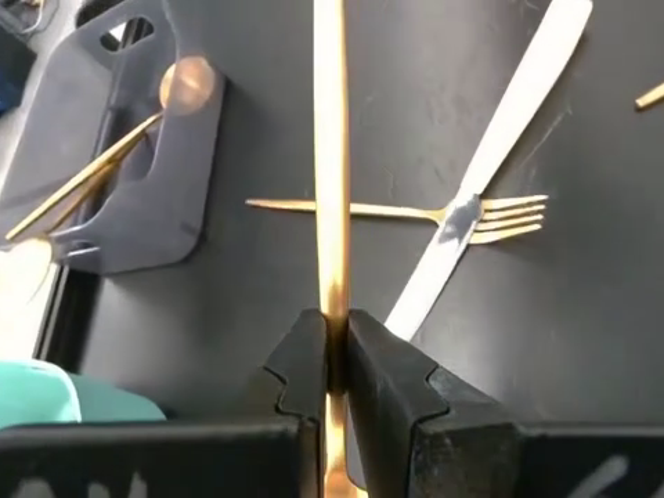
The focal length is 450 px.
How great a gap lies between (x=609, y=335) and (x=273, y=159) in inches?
8.69

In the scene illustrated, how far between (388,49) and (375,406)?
279 mm

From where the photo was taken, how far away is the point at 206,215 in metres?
0.33

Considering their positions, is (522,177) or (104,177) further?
(104,177)

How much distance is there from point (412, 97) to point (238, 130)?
13.7 centimetres

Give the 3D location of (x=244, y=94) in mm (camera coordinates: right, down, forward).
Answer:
(-71, -124, 355)

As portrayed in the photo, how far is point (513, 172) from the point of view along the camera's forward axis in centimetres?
23.3

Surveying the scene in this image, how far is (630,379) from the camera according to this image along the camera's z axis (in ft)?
0.60

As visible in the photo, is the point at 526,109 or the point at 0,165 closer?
the point at 526,109

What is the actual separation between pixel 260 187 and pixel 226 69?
5.38 inches

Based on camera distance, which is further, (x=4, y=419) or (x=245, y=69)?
(x=245, y=69)

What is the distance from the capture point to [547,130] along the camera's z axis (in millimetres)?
233

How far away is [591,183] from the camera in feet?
0.70

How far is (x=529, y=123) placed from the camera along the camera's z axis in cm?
23.8

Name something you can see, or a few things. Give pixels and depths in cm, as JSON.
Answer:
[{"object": "thin gold-coloured metal utensil", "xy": [328, 166], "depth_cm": 9.9}]

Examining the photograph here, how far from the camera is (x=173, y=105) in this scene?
0.984 ft

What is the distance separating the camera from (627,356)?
18.5 centimetres

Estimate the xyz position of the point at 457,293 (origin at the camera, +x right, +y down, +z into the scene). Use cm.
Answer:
(6.0, 2.2, 22.3)
